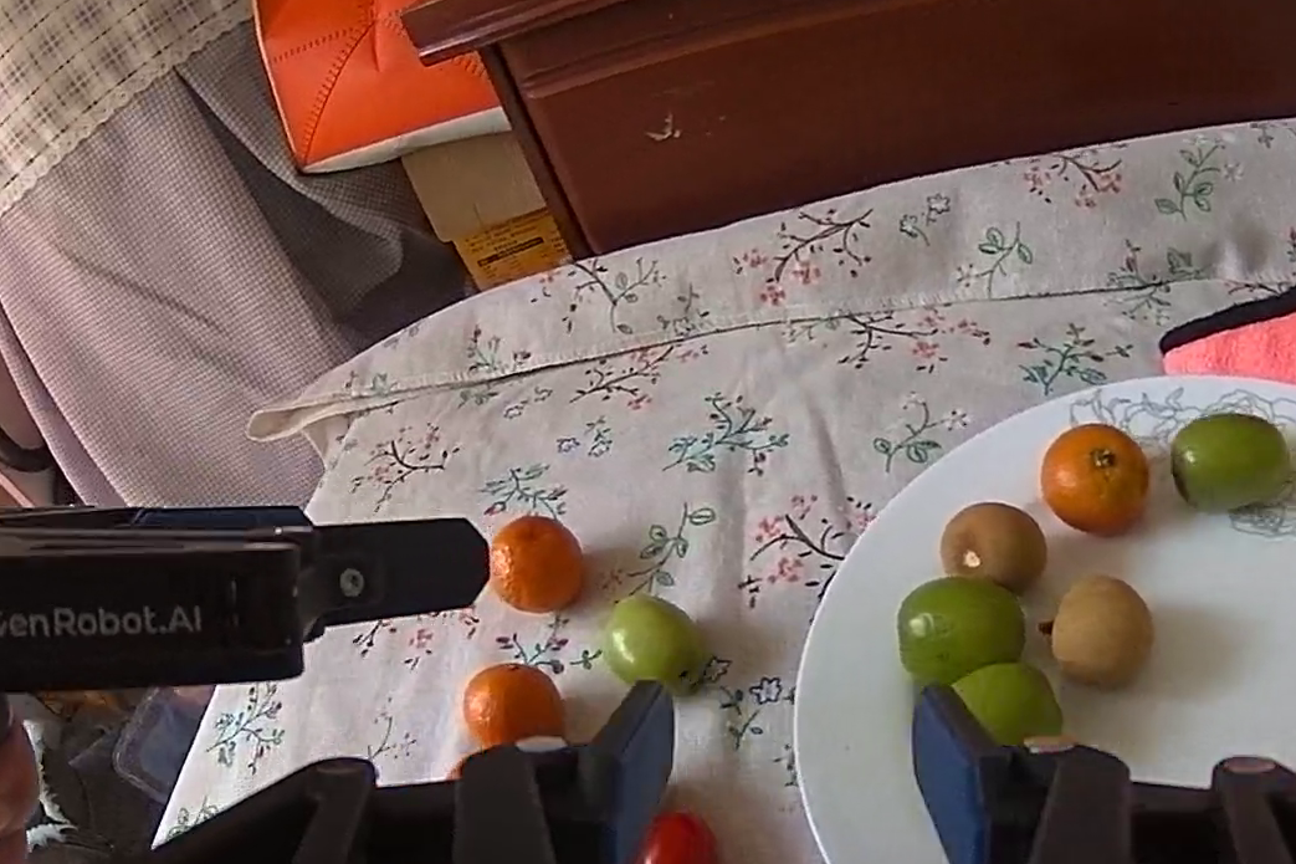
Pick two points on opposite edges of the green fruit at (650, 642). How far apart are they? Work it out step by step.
Real size ≈ 3.3 cm
Edge pixels: (605, 629), (710, 659)
Size in the image = √((710 − 605)² + (659 − 629)²) = 109 px
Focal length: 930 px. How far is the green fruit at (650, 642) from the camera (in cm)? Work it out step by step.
Depth = focal length × real size ÷ size in the image = 930 × 3.3 ÷ 109 = 28.2 cm
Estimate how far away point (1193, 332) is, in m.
0.286
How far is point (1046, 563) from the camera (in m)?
0.242
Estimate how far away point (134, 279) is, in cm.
49.3
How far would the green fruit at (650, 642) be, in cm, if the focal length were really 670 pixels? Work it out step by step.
Depth = focal length × real size ÷ size in the image = 670 × 3.3 ÷ 109 = 20.3 cm
